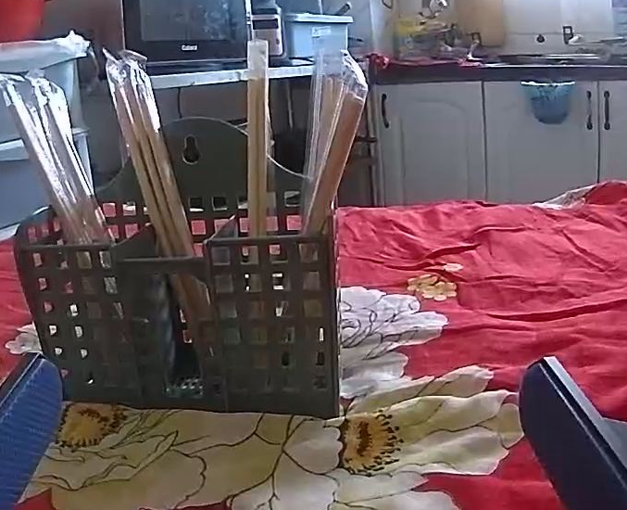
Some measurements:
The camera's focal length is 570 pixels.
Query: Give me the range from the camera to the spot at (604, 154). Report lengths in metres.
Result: around 1.724 m
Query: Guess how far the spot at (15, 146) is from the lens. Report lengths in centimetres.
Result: around 93.0 cm
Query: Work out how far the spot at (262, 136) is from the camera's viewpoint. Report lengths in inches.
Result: around 13.0 in
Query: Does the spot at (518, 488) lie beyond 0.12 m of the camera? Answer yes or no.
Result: yes
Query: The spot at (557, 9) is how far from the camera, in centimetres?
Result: around 213.5 cm
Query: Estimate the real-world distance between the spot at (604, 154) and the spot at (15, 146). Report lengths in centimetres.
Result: around 173.3 cm
